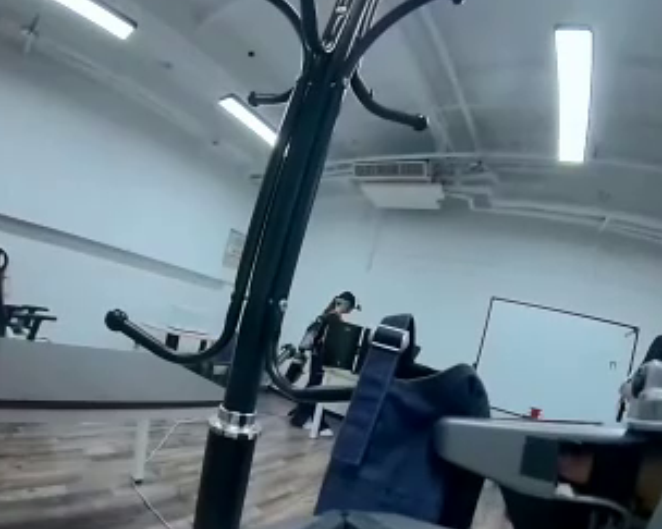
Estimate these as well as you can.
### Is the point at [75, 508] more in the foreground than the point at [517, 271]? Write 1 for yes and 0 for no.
1

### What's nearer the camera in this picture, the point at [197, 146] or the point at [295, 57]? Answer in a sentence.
The point at [295, 57] sits closer.

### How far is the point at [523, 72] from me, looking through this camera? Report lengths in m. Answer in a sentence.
It's 2.32 metres away.

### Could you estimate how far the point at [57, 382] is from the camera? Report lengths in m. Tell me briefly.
Roughly 0.83 metres.

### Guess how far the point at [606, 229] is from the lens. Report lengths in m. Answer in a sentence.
I'd estimate 2.70 metres.

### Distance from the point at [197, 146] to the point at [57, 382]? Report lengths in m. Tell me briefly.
Close to 3.93 metres.

